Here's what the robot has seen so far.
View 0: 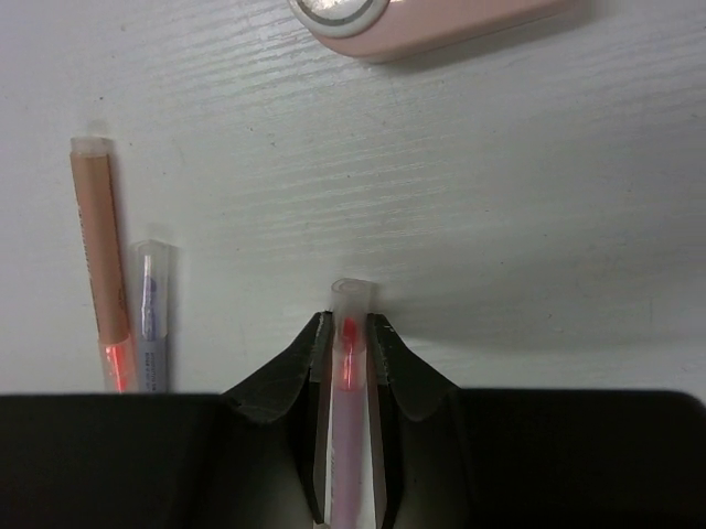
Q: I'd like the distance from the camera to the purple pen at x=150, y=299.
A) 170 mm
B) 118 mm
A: A
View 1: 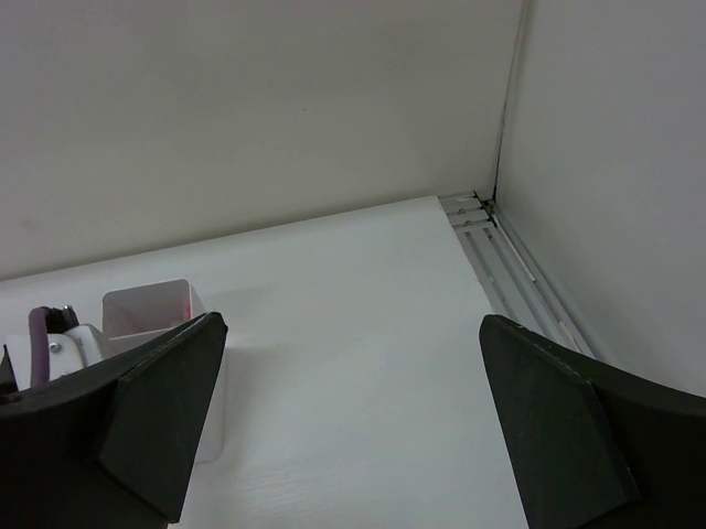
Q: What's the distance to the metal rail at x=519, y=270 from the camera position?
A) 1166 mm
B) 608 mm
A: B
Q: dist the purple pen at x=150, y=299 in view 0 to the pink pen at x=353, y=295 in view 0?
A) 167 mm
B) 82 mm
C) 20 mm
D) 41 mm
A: B
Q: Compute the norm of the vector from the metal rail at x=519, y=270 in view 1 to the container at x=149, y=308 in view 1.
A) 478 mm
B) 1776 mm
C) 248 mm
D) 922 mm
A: A
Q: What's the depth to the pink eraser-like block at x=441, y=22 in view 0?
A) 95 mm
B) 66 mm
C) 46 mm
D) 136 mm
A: A
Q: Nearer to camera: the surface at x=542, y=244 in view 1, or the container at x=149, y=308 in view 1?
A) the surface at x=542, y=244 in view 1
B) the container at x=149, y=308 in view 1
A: B
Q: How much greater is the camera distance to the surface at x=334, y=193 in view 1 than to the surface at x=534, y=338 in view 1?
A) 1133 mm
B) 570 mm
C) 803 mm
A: B
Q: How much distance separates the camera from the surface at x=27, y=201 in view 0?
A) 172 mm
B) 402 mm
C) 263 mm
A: A
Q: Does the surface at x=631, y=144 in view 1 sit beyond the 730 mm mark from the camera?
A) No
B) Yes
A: A
